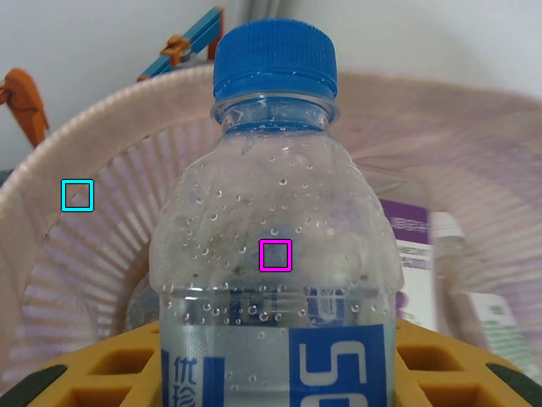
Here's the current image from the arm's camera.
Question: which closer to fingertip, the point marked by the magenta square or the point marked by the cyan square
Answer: The point marked by the magenta square

